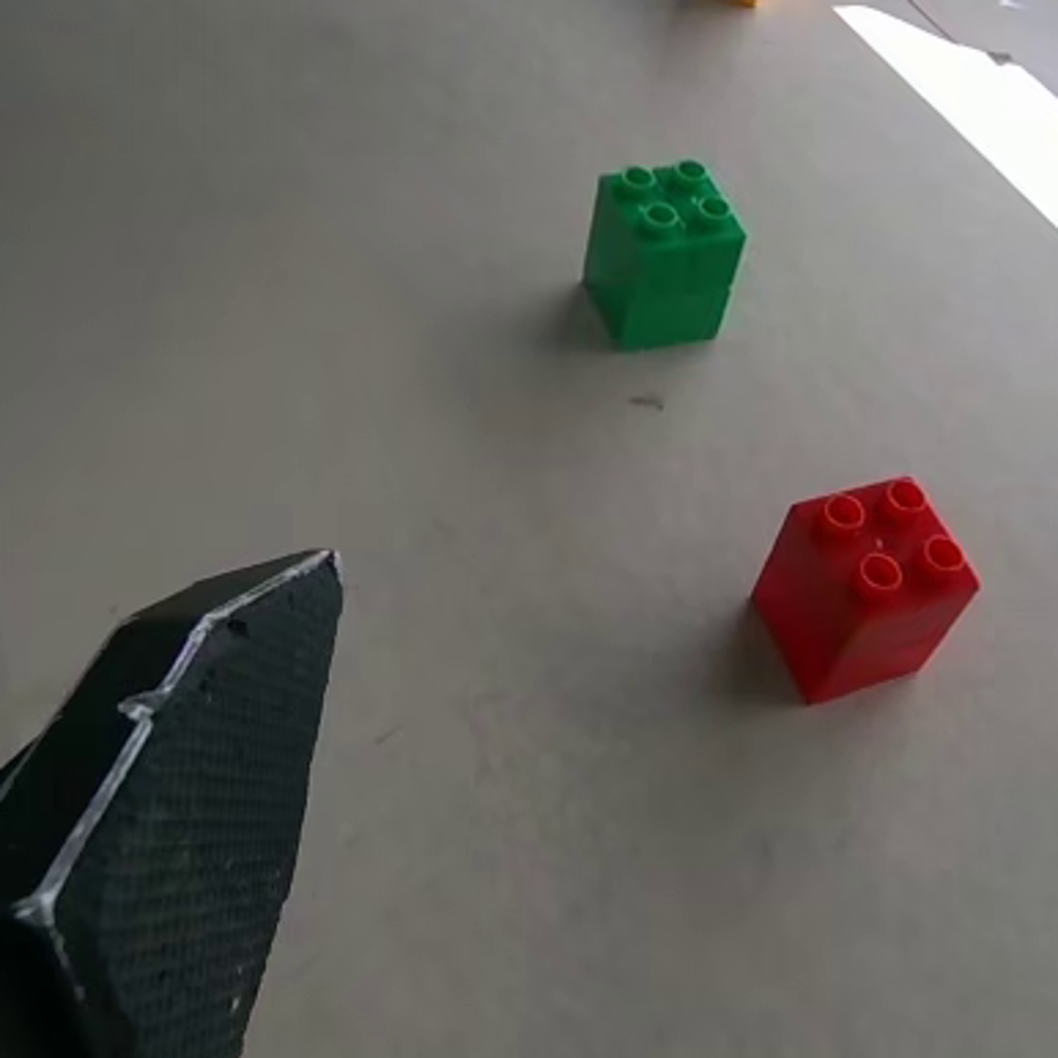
> Horizontal direction for moving the red cube at column 867, row 582 to the green cube at column 664, row 234? (left/right)
Left
> Please say whether the red cube at column 867, row 582 is too wide for gripper fingers that open to 2 cm.
Yes
> Moving the red cube at column 867, row 582 toward the green cube at column 664, row 234: up or down, as seen in the picture?
Up
